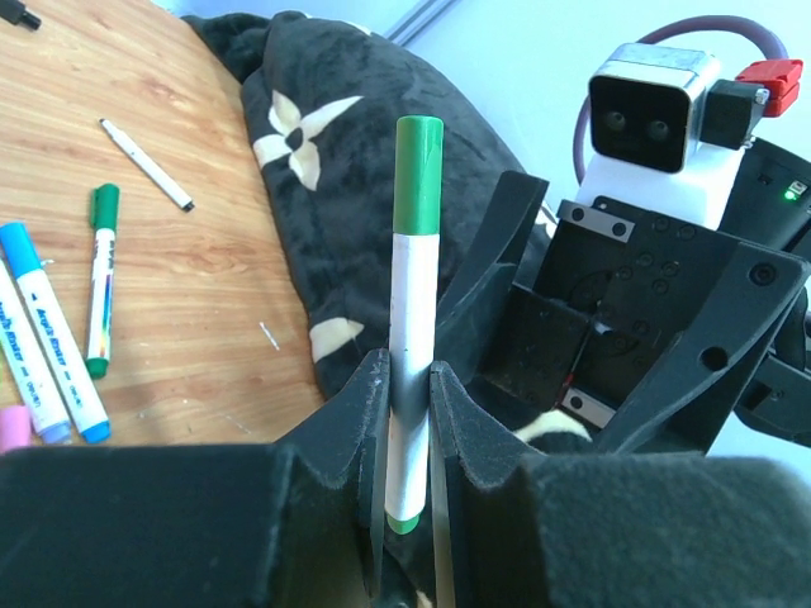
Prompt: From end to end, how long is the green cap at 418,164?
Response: It comes to about 3.0 cm.

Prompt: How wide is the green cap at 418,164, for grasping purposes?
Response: Roughly 1.2 cm.

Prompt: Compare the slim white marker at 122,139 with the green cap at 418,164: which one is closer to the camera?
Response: The closer one is the green cap.

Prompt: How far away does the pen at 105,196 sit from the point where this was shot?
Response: Estimated at 31.1 cm.

